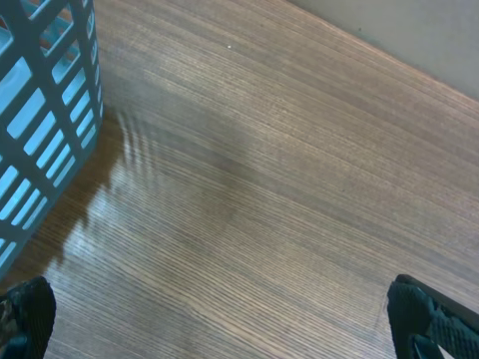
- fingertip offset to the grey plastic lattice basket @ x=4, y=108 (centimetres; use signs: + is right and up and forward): (-9.8, 3.8, 7.3)
